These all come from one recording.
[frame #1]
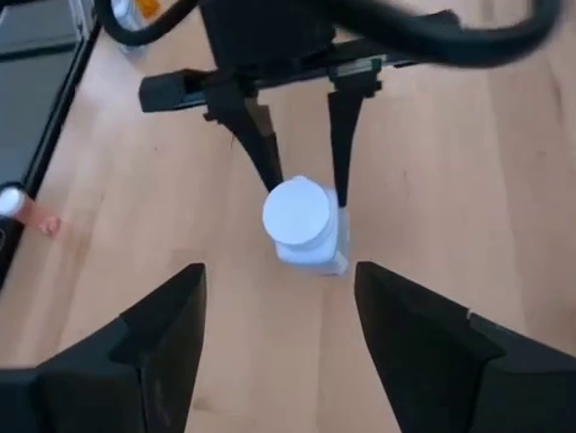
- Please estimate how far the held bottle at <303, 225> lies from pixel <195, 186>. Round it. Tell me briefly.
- About 8 inches.
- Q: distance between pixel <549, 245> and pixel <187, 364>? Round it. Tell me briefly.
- About 12 inches.
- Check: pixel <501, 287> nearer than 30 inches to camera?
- Yes.
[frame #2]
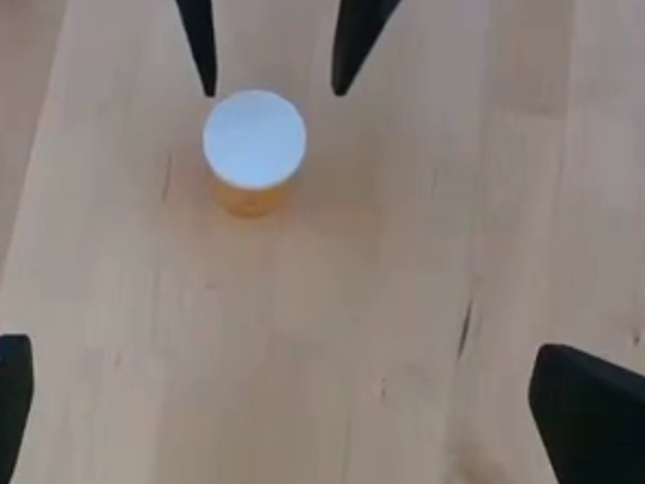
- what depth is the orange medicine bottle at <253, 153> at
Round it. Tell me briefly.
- 12 inches from the camera.
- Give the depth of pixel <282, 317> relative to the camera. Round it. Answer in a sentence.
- The camera is 14 inches from pixel <282, 317>.
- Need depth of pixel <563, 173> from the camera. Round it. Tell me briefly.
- Depth: 16 inches.
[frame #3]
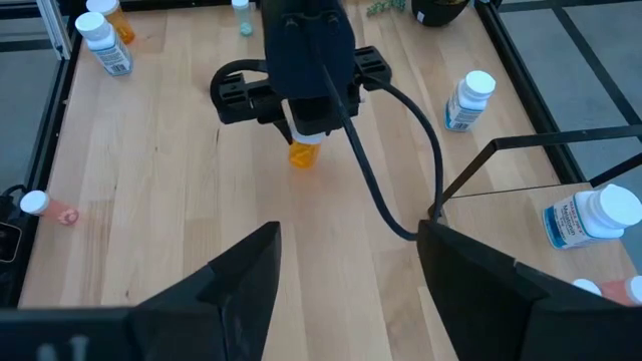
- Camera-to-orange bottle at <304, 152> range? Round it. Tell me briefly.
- Somewhere near 16 inches.
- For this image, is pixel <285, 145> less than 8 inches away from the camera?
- No.
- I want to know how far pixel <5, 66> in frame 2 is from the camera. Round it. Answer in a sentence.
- The camera is 14 inches from pixel <5, 66> in frame 2.
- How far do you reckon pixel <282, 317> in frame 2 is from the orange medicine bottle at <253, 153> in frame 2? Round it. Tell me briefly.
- Roughly 4 inches in a straight line.
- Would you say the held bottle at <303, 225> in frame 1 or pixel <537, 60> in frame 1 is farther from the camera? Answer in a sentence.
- Pixel <537, 60> in frame 1 is the more distant one.
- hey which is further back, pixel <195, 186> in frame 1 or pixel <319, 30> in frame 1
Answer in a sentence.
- Pixel <195, 186> in frame 1 lies farther out.
